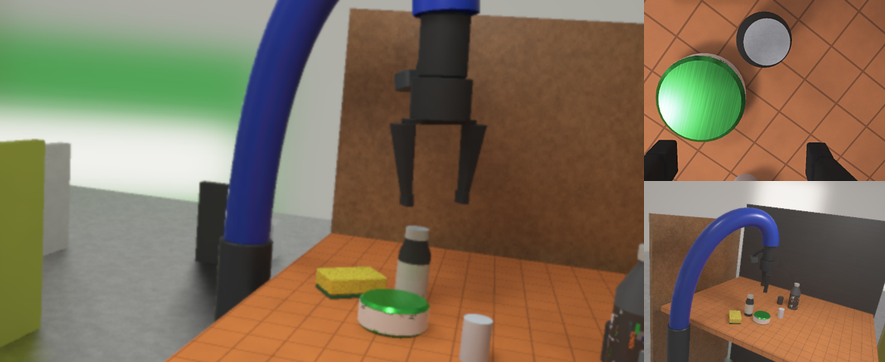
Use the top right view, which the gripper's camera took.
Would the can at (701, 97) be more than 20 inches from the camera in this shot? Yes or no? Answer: No.
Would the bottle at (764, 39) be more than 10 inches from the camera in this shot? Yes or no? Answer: No.
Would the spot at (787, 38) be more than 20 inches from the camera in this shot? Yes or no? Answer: No.
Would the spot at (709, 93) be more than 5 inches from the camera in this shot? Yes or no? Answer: Yes.
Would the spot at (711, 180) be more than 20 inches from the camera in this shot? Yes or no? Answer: No.
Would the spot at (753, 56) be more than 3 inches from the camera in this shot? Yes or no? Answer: Yes.
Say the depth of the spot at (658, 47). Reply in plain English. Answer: From the viewpoint of this photo, the spot at (658, 47) is 10.8 inches away.
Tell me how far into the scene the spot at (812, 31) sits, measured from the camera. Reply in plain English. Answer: The range from the camera to the spot at (812, 31) is 11.0 inches.
